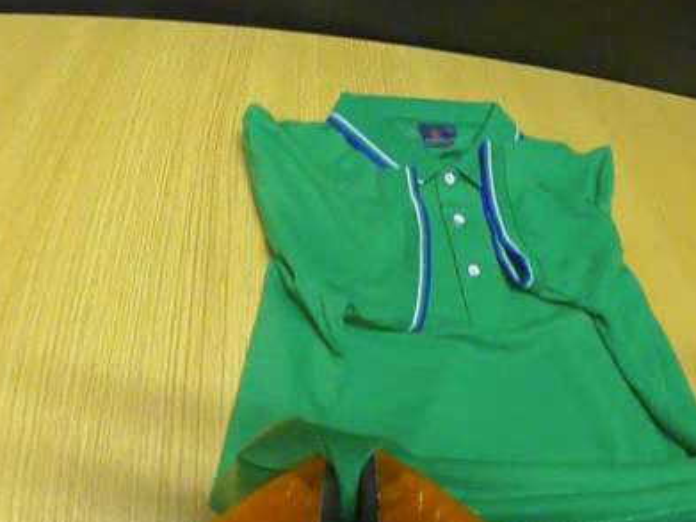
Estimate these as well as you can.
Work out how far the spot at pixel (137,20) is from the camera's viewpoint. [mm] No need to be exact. 483
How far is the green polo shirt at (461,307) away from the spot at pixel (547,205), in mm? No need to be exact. 133
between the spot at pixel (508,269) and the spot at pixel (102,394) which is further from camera spot at pixel (508,269)
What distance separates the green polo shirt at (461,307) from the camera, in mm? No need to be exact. 343
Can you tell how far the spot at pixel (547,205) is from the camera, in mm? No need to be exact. 412
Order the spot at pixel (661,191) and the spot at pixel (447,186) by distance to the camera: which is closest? spot at pixel (447,186)
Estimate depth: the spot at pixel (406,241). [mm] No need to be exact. 367
